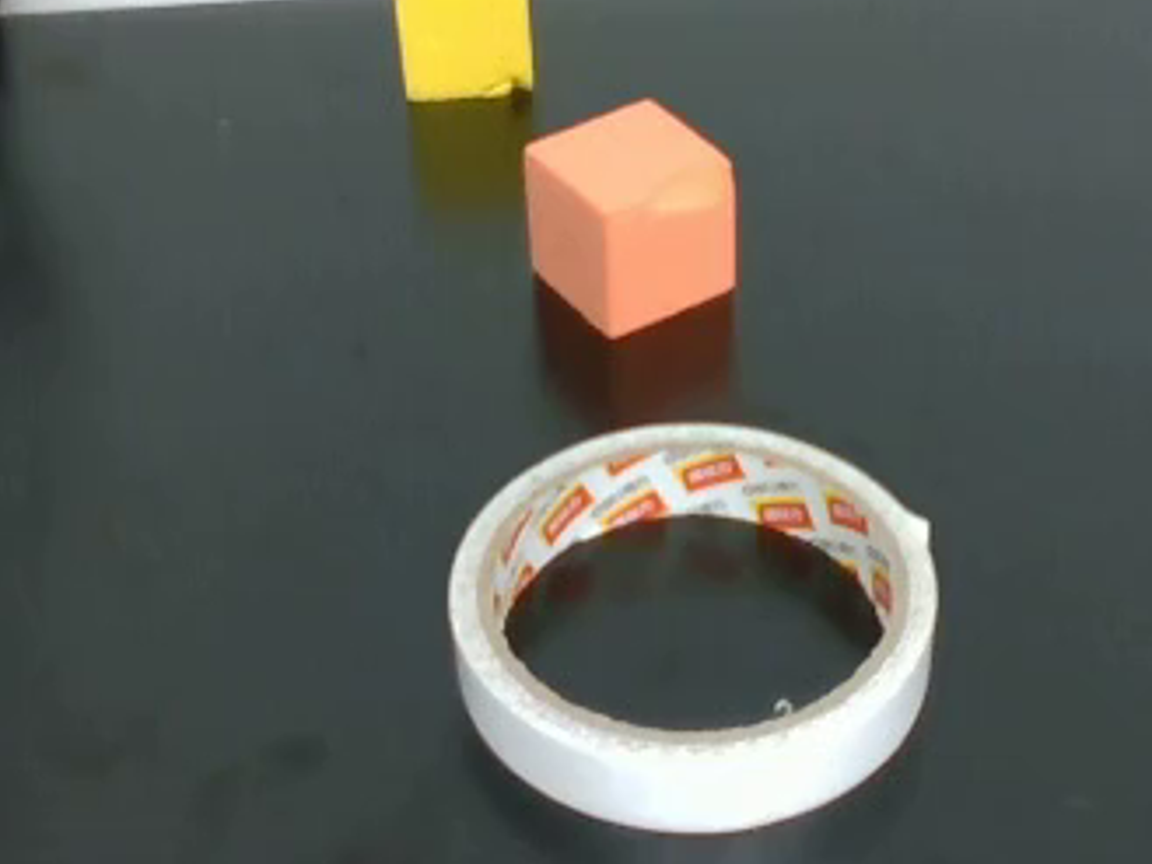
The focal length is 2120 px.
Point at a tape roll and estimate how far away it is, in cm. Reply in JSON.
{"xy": [625, 774], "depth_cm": 37.2}
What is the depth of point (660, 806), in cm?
37.4
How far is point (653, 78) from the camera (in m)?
0.579
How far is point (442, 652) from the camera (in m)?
0.418
